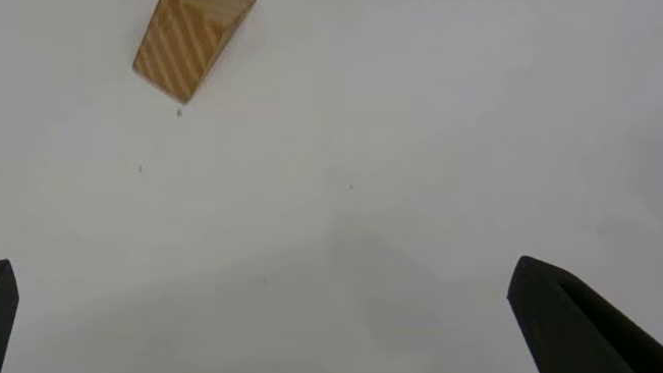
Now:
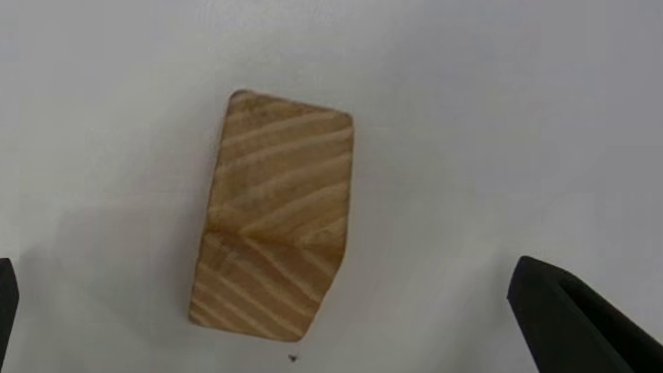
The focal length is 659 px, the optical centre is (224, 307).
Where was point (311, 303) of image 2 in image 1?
[199, 67]
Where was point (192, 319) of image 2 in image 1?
[134, 66]
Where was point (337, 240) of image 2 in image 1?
[224, 21]
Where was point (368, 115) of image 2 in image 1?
[266, 0]
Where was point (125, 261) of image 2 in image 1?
[111, 21]
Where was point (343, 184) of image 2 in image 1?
[238, 12]
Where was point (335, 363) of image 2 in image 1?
[201, 126]
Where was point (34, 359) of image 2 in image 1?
[36, 54]
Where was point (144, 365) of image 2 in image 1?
[96, 83]
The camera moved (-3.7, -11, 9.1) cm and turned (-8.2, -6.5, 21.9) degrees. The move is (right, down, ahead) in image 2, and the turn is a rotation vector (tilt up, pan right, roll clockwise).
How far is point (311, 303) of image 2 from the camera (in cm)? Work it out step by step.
In image 1: (199, 67)
Lens distortion: small
Without the rotation = (199, 67) rotated by (8.2, 6.5, -21.9) degrees = (161, -28)
Parallax in y = -28 − 303 = -331 px
Pixels from centre = -28 − 307 = -335 px
Depth = (focal length × move down − pixels from centre × move ahead) ÷ parallax = (659 × (-11) − (-335) × 9.1) ÷ (-331) = (-7249 − (-3048.5)) ÷ (-331) = -4200.5 ÷ (-331) = 12.7 cm
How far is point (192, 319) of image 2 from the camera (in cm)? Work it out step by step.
In image 1: (134, 66)
Lens distortion: small
Without the rotation = (134, 66) rotated by (8.2, 6.5, -21.9) degrees = (99, 0)
Parallax in y = 0 − 319 = -319 px
Pixels from centre = 0 − 307 = -307 px
Depth = (focal length × move down − pixels from centre × move ahead) ÷ parallax = (659 × (-11) − (-307) × 9.1) ÷ (-319) = (-7249 − (-2793.7)) ÷ (-319) = -4455.3 ÷ (-319) = 14.0 cm
